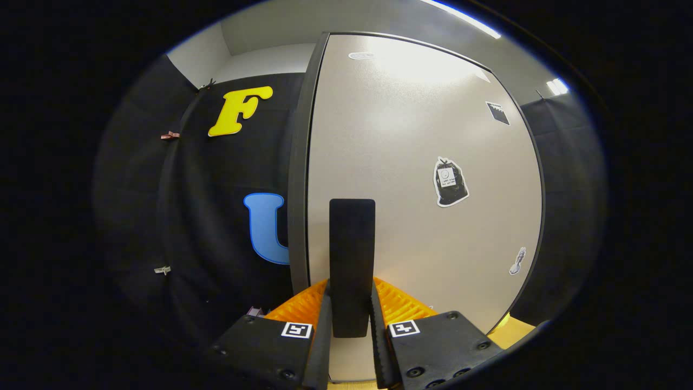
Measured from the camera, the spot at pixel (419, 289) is 143 millimetres away.
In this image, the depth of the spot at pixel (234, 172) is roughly 536 millimetres.
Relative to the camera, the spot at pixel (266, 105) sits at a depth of 598 millimetres.
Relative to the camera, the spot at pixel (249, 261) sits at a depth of 520 millimetres.
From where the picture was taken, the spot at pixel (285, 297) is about 539 millimetres away.
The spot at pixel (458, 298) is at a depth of 144 millimetres.
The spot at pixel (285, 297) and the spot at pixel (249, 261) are 209 millimetres apart.
